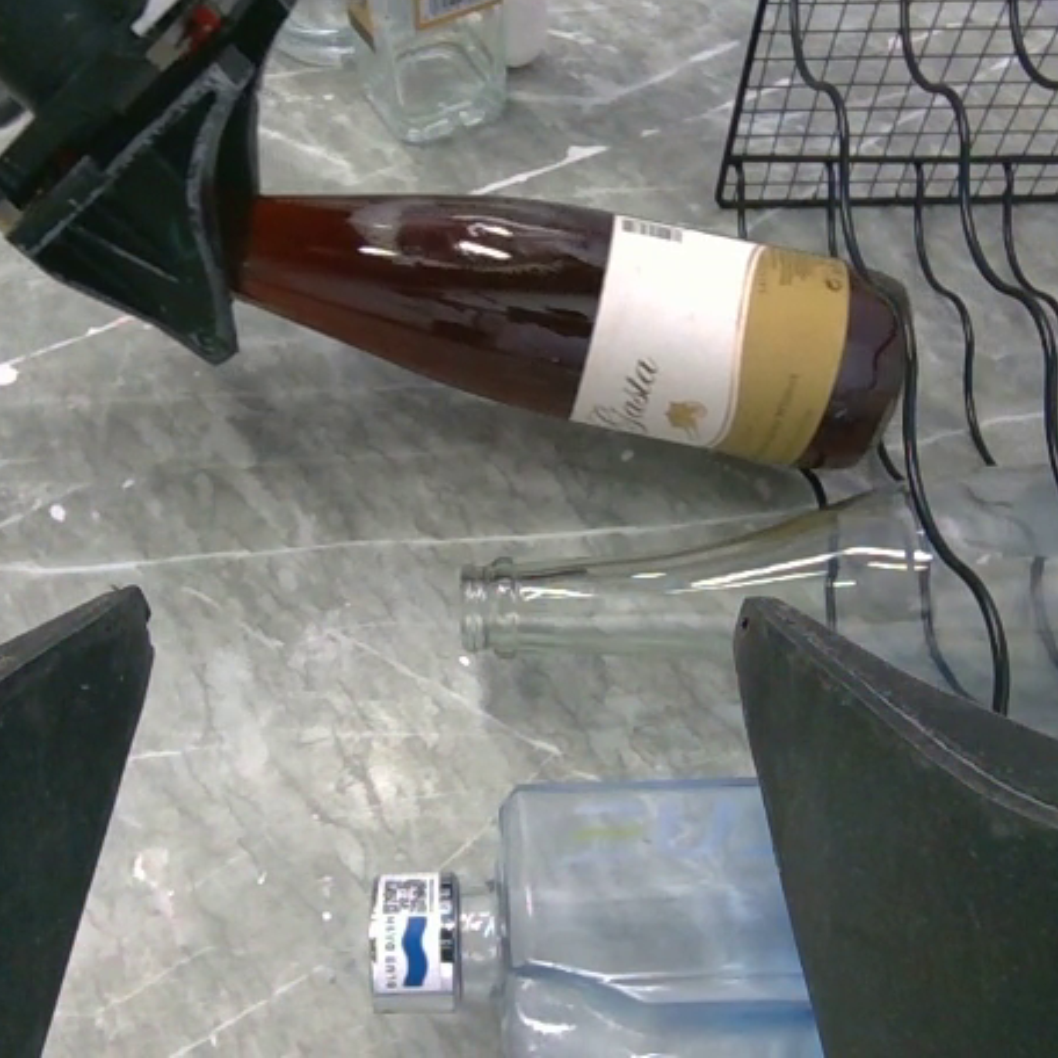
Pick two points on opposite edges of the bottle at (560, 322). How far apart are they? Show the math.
Real span ≈ 7.1 cm
Edges: (541, 411), (585, 209)
Apparent span = √((585 - 541)² + (411 - 209)²) = 207 px
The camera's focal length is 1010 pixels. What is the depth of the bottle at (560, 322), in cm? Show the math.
Depth = focal length × real span / apparent span = 1010 × 7.1 / 207 = 34.6 cm
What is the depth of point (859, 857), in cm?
10.0
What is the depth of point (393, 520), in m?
0.391
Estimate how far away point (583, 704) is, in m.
0.352
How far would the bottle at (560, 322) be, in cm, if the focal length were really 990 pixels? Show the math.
Depth = focal length × real span / apparent span = 990 × 7.1 / 207 = 34.0 cm
